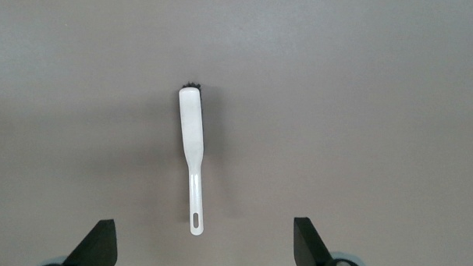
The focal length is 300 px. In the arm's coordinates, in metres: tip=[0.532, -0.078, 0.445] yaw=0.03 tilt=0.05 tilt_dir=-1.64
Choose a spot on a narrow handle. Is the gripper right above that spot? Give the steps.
Narrow handle: at (196, 186)
Going straight down, the gripper lands at: (218, 107)
Error right in the picture ≈ -0.047 m
Error up in the picture ≈ -0.155 m
Picture right, in the arm's axes = (cos(yaw), sin(yaw)) = (cos(0.03), sin(0.03)) = (1.000, 0.030)
Picture up, in the arm's axes = (-sin(yaw), cos(yaw)) = (-0.030, 1.000)
Move = error right · picture right + error up · picture up = -0.047 · (1.000, 0.030) + (-0.155) · (-0.030, 1.000) = (-0.042, -0.156) m
Goal = tip + move = (0.532, -0.078) + (-0.042, -0.156) = (0.490, -0.234) m
Distance to move = √((-0.042)² + (-0.156)²) = 0.162 m
Lined up (within 0.02 m)? 0.162 ≥ 0.02, so no
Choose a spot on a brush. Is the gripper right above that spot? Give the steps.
Brush: at (190, 112)
Going straight down, the gripper lands at: (218, 107)
Error right in the picture ≈ -0.050 m
Error up in the picture ≈ -0.003 m
Picture right, in the arm's axes = (cos(yaw), sin(yaw)) = (cos(0.03), sin(0.03)) = (1.000, 0.030)
Picture up, in the arm's axes = (-sin(yaw), cos(yaw)) = (-0.030, 1.000)
Move = error right · picture right + error up · picture up = -0.050 · (1.000, 0.030) + (-0.003) · (-0.030, 1.000) = (-0.050, -0.005) m
Goal = tip + move = (0.532, -0.078) + (-0.050, -0.005) = (0.482, -0.083) m
Distance to move = √((-0.050)² + (-0.005)²) = 0.050 m
Lined up (within 0.02 m)? 0.050 ≥ 0.02, so no
